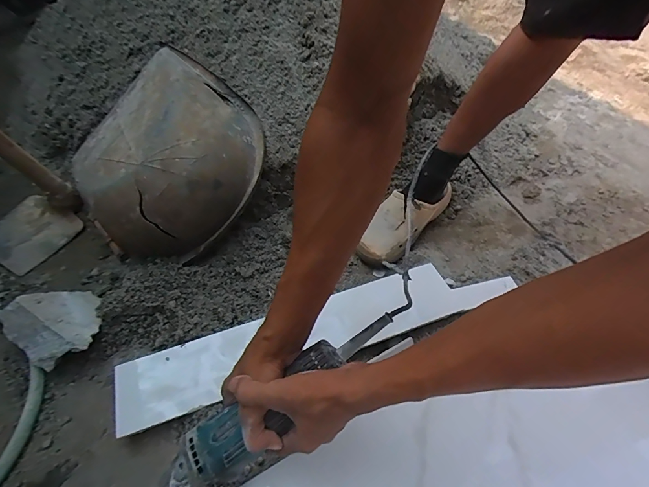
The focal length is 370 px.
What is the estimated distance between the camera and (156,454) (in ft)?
1.79

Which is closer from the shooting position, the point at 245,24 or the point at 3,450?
the point at 3,450

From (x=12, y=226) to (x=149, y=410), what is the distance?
0.57 m

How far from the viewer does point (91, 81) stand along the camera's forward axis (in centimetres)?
85.2

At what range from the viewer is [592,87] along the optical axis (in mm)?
1213

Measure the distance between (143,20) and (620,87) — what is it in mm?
1427

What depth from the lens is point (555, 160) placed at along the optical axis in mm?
957

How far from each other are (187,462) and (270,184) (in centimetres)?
51.9

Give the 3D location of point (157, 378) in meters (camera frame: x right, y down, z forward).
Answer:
(-0.263, 0.212, 0.584)

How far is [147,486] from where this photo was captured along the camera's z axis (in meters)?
0.52

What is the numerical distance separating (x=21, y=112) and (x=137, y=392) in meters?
0.86

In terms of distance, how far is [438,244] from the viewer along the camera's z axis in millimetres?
811

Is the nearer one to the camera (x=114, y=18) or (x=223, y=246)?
(x=223, y=246)

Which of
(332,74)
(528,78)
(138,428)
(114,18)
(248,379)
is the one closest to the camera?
(332,74)

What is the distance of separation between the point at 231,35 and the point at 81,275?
0.58 m

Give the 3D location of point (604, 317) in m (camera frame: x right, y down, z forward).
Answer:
(0.160, 0.042, 0.212)

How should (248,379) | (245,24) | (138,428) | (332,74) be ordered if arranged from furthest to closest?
(245,24)
(138,428)
(248,379)
(332,74)

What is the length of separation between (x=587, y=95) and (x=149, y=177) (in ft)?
4.31

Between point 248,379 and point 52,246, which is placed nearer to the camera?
point 248,379

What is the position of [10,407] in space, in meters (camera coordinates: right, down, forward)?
(-0.498, 0.260, 0.587)

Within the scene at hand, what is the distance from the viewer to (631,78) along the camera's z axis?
1.24 metres

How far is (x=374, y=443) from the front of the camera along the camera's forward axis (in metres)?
0.49

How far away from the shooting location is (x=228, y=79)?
778 mm
